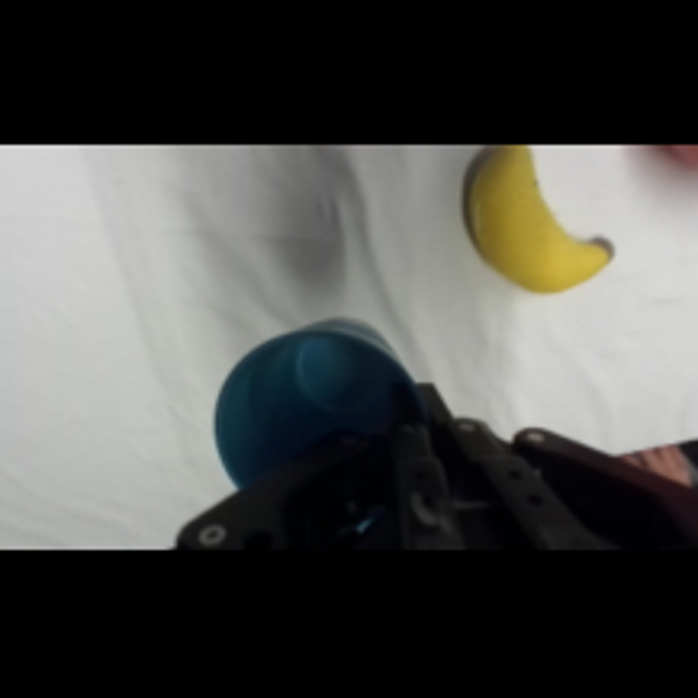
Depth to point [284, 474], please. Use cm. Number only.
9.9

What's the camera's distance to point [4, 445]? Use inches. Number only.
13.7

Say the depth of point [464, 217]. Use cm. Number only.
31.2

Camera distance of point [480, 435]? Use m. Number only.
0.112

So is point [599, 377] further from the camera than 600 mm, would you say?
no

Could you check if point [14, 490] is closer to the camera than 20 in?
yes

